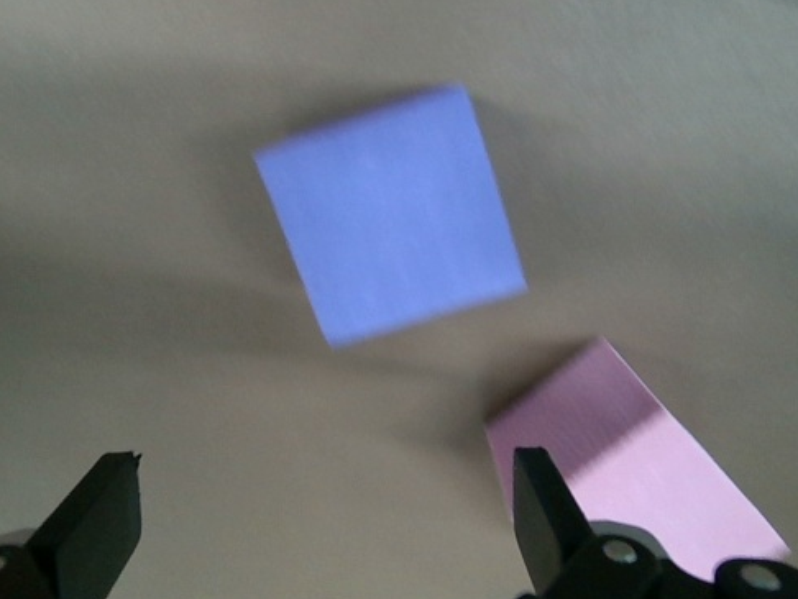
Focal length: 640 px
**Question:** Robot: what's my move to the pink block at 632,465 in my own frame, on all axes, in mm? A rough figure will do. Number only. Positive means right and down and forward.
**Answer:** (+91, +15, +26)

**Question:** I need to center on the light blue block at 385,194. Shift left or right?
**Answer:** right

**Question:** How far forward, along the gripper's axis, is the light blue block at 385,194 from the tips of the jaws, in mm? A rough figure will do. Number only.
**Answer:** 17

